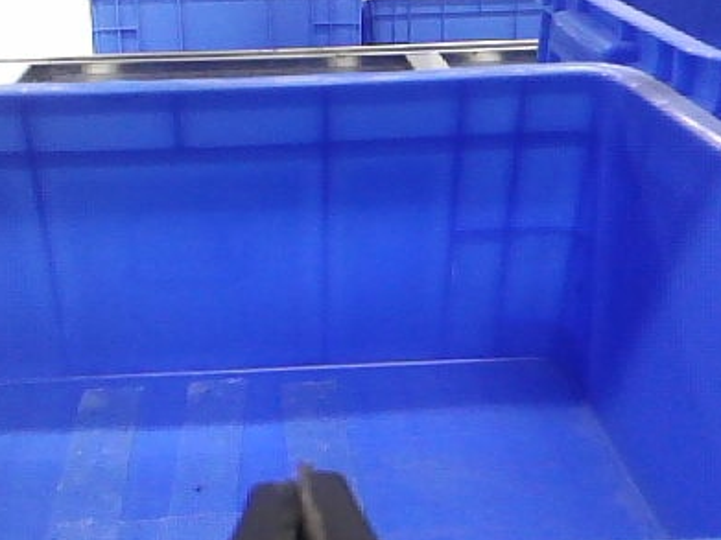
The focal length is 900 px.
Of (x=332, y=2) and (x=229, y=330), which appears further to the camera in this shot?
(x=332, y=2)

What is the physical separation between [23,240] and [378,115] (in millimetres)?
175

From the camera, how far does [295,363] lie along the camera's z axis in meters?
0.460

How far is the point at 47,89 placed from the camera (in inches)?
15.45

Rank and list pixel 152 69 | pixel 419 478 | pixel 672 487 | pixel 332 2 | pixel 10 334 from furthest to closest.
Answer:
1. pixel 332 2
2. pixel 152 69
3. pixel 10 334
4. pixel 419 478
5. pixel 672 487

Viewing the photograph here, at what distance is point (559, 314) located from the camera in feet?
1.502

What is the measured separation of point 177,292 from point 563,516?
8.00 inches

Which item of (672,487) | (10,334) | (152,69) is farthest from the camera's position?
(152,69)

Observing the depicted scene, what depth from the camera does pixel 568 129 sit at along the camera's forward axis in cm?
42.2

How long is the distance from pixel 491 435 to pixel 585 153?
0.447 ft

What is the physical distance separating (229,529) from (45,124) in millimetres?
194

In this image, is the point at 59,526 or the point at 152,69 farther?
the point at 152,69

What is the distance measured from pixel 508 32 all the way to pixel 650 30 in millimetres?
1017

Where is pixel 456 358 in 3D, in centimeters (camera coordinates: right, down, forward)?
(4.9, 4.6, 46.8)

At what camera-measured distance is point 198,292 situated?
1.432 feet

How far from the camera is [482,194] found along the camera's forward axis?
1.414 feet

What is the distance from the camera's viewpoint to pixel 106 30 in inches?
46.15

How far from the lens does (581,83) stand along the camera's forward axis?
1.354ft

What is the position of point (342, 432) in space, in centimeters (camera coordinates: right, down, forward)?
(-0.9, 7.6, 41.8)

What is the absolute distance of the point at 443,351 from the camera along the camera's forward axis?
1.529ft

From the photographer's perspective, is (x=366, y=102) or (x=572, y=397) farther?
(x=572, y=397)

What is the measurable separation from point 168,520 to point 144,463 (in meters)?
0.039

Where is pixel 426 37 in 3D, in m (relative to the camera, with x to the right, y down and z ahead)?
(0.104, -0.367, 1.459)
